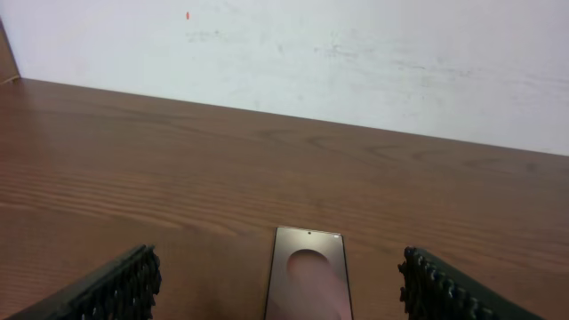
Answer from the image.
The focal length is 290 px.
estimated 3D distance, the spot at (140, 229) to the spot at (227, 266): 4.0in
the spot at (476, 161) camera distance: 22.0in
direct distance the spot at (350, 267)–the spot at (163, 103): 18.5in
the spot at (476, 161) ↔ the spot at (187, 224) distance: 21.2in
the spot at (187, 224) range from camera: 12.5in
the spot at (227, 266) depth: 11.0in
